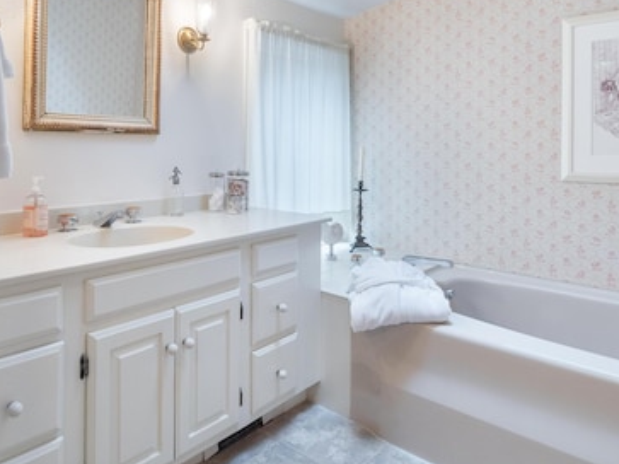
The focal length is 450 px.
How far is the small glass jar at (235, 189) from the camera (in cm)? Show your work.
Endpoints: (237, 170), (236, 212)
Physical size ≈ 21.1 cm
Size in the image = √((237 - 236)² + (212 - 170)²) = 42 px
Distance = focal length · physical size / size in the image = 450 · 21.1 / 42 = 226.1 cm
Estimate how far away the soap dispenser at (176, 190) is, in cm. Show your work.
Endpoints: (175, 166), (176, 215)
Physical size ≈ 22.9 cm
Size in the image = √((176 - 175)² + (215 - 166)²) = 49 px
Distance = focal length · physical size / size in the image = 450 · 22.9 / 49 = 210.3 cm
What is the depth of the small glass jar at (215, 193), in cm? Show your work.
Endpoints: (217, 171), (215, 211)
Physical size ≈ 19.9 cm
Size in the image = √((217 - 215)² + (211 - 171)²) = 40 px
Distance = focal length · physical size / size in the image = 450 · 19.9 / 40 = 223.9 cm
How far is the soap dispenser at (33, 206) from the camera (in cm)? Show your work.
Endpoints: (35, 176), (35, 237)
Physical size ≈ 21.3 cm
Size in the image = 237 - 176 = 61 px
Distance = focal length · physical size / size in the image = 450 · 21.3 / 61 = 157.1 cm
